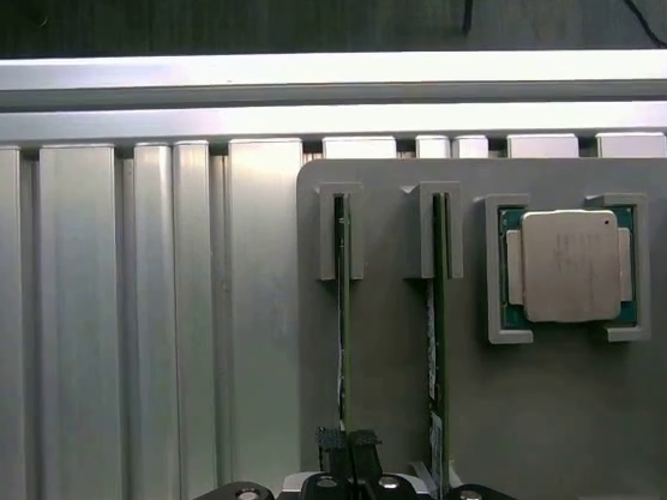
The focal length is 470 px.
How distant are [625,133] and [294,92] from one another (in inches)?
5.74

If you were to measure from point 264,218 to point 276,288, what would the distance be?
0.029 meters

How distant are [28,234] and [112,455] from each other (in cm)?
9.9

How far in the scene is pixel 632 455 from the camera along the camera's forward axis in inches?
7.55

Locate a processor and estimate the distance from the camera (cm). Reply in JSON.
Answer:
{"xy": [569, 265], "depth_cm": 18.0}

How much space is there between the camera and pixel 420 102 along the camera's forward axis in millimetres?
208

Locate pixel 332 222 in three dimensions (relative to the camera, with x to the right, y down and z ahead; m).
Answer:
(0.000, -0.010, 0.172)

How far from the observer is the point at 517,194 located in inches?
7.27

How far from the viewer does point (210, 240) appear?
0.198m

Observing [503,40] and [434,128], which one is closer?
[434,128]

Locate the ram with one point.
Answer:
(343, 324)

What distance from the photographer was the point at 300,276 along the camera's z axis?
0.626 ft

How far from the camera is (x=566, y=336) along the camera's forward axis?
19.2 cm

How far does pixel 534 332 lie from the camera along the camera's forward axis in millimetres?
191

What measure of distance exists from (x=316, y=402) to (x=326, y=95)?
0.424ft

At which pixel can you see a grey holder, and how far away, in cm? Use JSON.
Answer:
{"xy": [541, 395], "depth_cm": 19.0}

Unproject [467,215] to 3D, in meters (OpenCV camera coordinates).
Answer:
(0.054, -0.014, 0.193)

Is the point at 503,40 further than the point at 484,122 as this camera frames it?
Yes

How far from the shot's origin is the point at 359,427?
186 mm

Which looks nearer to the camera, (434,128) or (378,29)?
(434,128)
